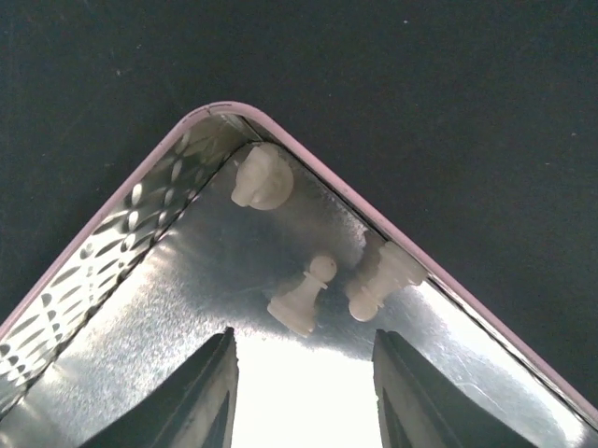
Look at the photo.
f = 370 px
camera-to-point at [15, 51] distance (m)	0.127
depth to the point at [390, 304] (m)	0.121
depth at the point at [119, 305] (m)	0.127
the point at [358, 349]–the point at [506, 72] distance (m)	0.102
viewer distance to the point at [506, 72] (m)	0.116
